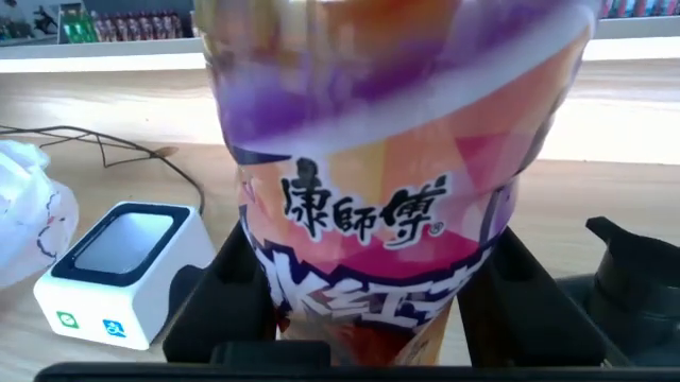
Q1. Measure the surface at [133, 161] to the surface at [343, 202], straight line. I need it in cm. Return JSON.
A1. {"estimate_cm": 62.3}

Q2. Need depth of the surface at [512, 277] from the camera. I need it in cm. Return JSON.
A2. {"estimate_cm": 8.3}

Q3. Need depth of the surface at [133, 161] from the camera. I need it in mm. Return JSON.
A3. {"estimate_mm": 577}

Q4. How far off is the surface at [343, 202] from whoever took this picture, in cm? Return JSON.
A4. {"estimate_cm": 6.1}

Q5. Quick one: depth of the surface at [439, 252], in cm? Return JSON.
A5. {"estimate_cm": 6.9}

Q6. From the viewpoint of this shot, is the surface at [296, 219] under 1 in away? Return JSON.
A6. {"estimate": false}

